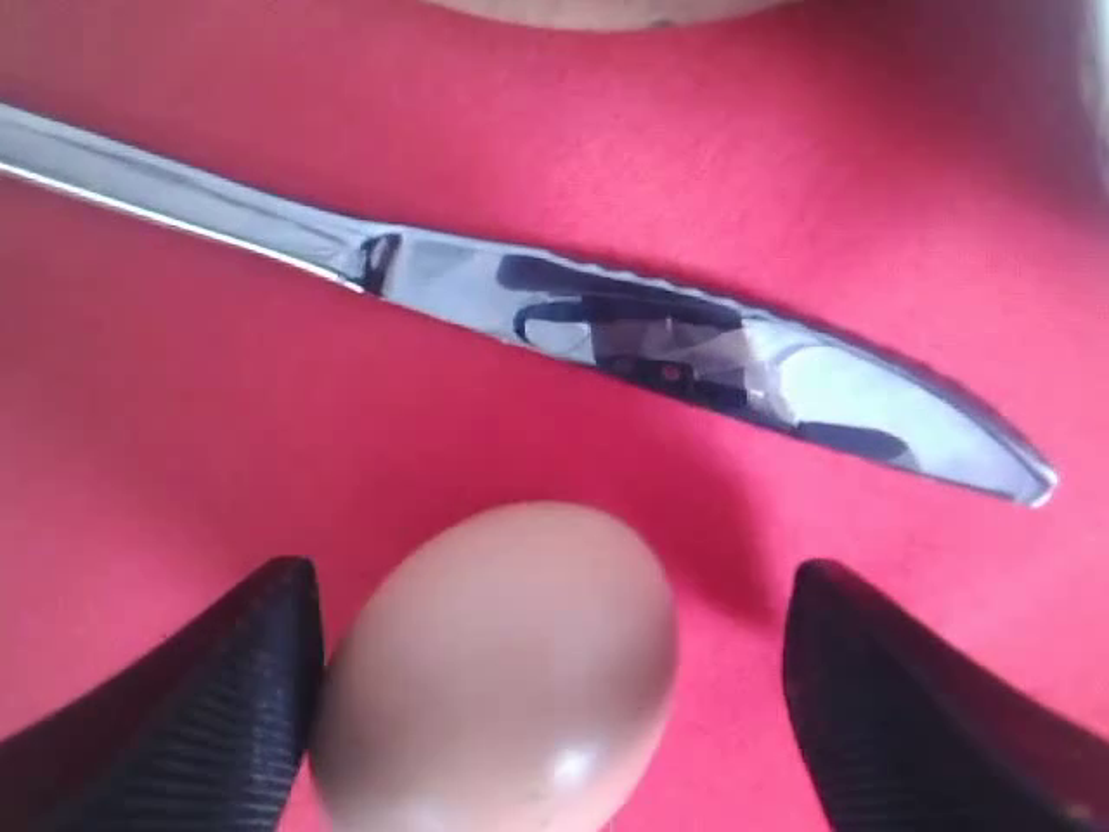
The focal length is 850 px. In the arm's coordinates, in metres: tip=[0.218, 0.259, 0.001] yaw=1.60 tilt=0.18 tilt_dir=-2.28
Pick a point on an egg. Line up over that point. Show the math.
Egg: pixel (505, 666)
Spot straight below the gripper: (562, 621)
Gap right in the picture ≈ -0.005 m
Gap up in the picture ≈ 0.004 m
Picture right, in the arm's axes = (cos(yaw), sin(yaw)) = (cos(1.60), sin(1.60)) = (-0.029, 1.000)
Picture up, in the arm's axes = (-sin(yaw), cos(yaw)) = (-1.000, -0.029)
Move = gap right × picture right + gap up × picture up = -0.005 × (-0.029, 1.000) + 0.004 × (-1.000, -0.029) = (-0.004, -0.005) m
Target = tip + move = (0.218, 0.259) + (-0.004, -0.005) = (0.214, 0.254) m
Length of the move = √((-0.004)² + (-0.005)²) = 0.006 m
Already lined up (within 0.02 m)? 0.006 < 0.02, so yes
